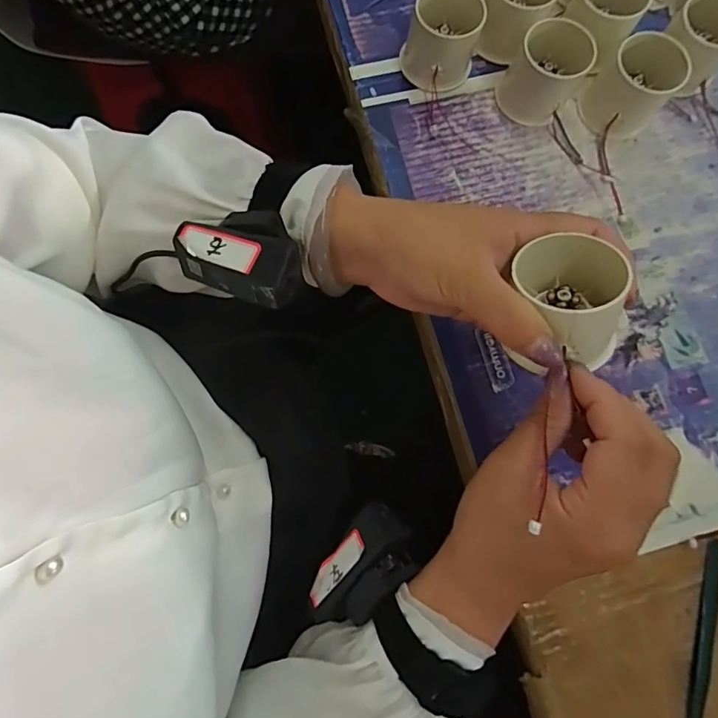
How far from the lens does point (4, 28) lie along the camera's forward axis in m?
0.610

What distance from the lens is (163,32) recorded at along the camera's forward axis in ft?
1.850

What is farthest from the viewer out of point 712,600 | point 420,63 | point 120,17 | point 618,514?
point 120,17

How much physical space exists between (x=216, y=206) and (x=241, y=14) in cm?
47.8

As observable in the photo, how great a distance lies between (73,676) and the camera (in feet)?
0.631

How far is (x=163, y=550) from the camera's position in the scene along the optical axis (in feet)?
0.793

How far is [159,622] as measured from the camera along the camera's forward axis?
227mm

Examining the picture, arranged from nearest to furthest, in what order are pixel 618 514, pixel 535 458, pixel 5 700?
1. pixel 5 700
2. pixel 618 514
3. pixel 535 458

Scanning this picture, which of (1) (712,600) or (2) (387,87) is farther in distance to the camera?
(2) (387,87)

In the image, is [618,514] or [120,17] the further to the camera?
[120,17]

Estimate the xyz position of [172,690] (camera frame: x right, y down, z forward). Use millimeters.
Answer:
(-81, 141, 219)

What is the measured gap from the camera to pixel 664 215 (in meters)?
0.382

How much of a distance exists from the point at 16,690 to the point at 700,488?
385 millimetres

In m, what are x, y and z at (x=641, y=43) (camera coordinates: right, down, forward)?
(0.204, -0.231, 0.359)

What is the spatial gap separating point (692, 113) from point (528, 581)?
38.3cm

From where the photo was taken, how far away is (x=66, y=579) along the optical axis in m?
0.200

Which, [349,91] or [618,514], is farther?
[349,91]

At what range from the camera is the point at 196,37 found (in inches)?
22.99

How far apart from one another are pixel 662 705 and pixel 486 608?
15.6cm

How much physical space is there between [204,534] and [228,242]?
6.32 inches

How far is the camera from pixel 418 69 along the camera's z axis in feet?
1.245

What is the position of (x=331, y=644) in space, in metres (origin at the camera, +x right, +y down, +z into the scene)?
(-0.018, 0.167, 0.307)

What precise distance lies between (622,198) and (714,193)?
7.1 cm
